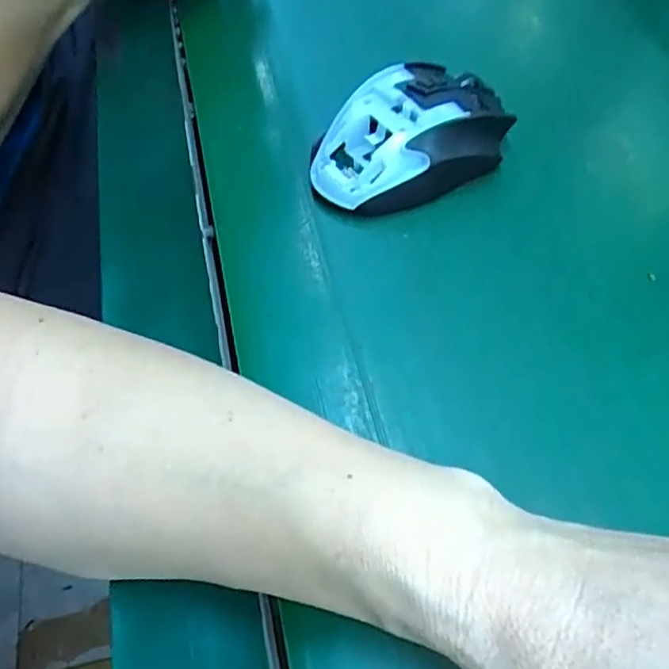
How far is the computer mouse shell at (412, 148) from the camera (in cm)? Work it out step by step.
Edge pixels: (310, 183), (495, 93)
True size ~ 10.7 cm
Apparent size = sqrt((495 - 310)**2 + (183 - 93)**2) = 206 px
Focal length ~ 610 px
Distance = focal length * true size / apparent size = 610 * 10.7 / 206 = 31.7 cm
